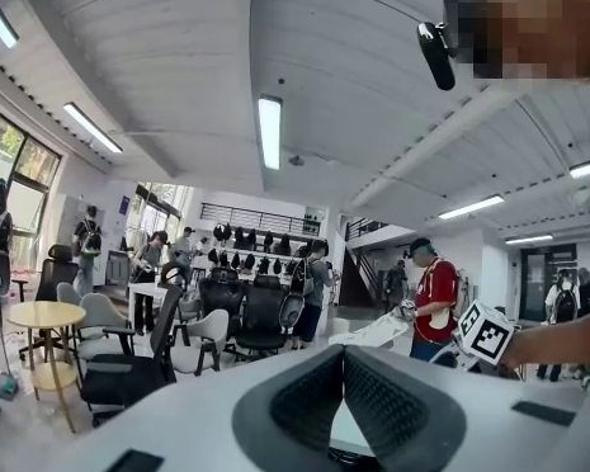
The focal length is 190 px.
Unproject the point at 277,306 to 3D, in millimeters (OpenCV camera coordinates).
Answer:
(-250, 898, 2400)

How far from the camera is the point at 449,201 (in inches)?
114.81

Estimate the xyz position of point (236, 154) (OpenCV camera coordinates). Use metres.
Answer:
(-0.949, -1.288, 2.993)

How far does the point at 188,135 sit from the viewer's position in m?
2.59

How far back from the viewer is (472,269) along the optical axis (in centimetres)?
338.9

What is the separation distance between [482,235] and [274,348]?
5166 mm

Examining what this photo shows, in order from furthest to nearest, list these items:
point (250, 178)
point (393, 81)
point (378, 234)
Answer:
point (378, 234)
point (250, 178)
point (393, 81)

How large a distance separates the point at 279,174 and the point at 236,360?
300.0 centimetres

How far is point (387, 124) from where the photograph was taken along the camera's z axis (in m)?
1.82

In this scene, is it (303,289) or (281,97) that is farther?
(303,289)

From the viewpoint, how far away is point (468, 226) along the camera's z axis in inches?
140.71

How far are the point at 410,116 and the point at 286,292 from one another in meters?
2.54

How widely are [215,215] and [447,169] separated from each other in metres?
6.08

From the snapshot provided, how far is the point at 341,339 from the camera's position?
5.149 feet

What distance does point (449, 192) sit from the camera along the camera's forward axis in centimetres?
265.9

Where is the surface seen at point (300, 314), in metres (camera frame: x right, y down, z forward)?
(0.039, 0.976, 2.301)

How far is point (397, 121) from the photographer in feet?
5.65

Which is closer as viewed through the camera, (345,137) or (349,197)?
(345,137)

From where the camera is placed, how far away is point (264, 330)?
7.551 feet

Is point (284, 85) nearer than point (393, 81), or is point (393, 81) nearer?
point (393, 81)

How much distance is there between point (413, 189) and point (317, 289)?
2427 mm

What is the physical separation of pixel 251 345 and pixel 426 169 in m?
3.22

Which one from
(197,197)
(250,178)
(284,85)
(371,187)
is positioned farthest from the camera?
(197,197)
